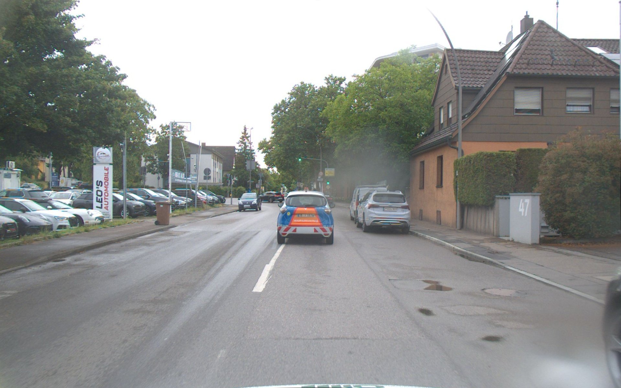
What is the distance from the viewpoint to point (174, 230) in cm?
2179

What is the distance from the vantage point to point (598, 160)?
50.0ft

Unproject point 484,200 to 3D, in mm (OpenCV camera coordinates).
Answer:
(6055, 328, 18712)

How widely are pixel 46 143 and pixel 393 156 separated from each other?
20.9m

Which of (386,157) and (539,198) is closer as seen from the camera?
(539,198)

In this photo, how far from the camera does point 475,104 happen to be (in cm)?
2326

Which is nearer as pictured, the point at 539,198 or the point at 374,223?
the point at 539,198

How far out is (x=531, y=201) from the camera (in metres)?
15.8

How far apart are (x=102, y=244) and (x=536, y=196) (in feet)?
42.8

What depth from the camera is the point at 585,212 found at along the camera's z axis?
1532 cm

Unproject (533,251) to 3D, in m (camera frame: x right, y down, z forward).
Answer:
(5.71, 1.52, 13.66)

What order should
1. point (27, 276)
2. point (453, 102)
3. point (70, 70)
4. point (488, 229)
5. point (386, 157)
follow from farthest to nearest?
1. point (386, 157)
2. point (453, 102)
3. point (488, 229)
4. point (70, 70)
5. point (27, 276)

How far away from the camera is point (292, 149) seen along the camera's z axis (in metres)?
72.6

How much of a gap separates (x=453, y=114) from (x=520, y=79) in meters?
3.96

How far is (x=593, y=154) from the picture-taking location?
1554 cm

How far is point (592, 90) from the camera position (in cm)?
2280

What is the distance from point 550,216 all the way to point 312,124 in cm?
5598

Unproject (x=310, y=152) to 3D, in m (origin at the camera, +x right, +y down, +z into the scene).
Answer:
(-0.68, -5.36, 75.65)

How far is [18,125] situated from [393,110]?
2164cm

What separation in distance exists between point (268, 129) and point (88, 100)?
61583 millimetres

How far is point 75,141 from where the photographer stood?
43.8ft

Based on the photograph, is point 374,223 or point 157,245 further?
point 374,223

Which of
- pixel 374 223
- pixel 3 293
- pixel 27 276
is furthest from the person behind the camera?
pixel 374 223
